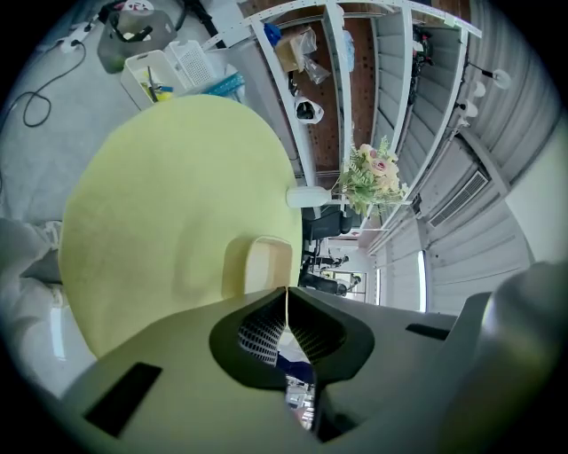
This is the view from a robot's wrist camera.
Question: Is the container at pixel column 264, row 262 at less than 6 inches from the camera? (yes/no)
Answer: No

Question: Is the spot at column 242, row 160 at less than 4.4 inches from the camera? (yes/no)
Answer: No

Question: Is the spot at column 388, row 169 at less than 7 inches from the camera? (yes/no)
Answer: No

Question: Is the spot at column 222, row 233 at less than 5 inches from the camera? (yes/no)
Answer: No

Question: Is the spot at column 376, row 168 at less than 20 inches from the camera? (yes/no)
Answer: Yes

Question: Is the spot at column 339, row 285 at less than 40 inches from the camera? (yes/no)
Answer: No

